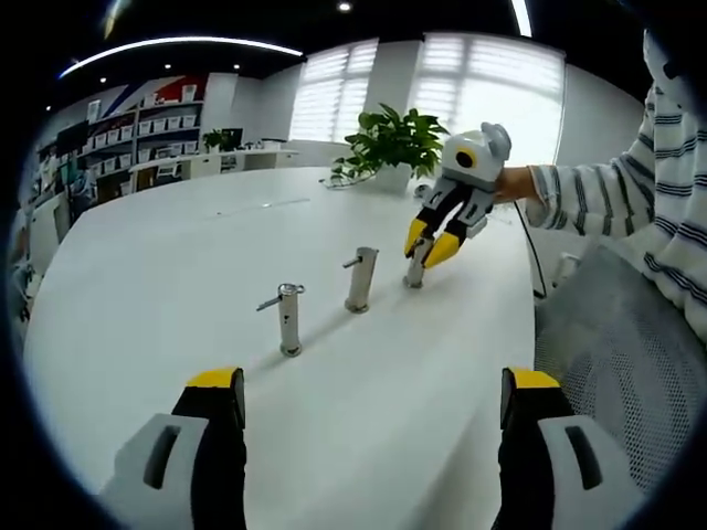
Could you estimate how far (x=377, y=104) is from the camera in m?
2.426

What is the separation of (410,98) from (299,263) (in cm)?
280.7

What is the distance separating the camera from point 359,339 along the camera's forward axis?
8.17 inches

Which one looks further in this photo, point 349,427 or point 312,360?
point 312,360

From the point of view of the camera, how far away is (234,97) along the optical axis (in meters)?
3.381

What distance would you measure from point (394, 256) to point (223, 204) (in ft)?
1.404

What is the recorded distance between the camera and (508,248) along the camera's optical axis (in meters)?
0.565

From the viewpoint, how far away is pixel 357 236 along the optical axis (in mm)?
420

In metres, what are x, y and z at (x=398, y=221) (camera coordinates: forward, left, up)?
(0.550, -0.073, 0.116)

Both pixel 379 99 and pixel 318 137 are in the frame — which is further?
pixel 318 137

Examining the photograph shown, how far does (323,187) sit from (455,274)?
1.907ft

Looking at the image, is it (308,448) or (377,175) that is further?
(377,175)

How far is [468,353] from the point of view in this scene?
0.210 m

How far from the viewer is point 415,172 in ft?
3.151

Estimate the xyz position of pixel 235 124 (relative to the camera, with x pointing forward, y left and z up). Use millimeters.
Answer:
(3750, 2863, 3164)

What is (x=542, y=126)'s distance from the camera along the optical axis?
148.4cm

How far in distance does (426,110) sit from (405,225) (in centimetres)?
239.7

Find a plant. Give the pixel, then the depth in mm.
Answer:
[397,142], 768 mm
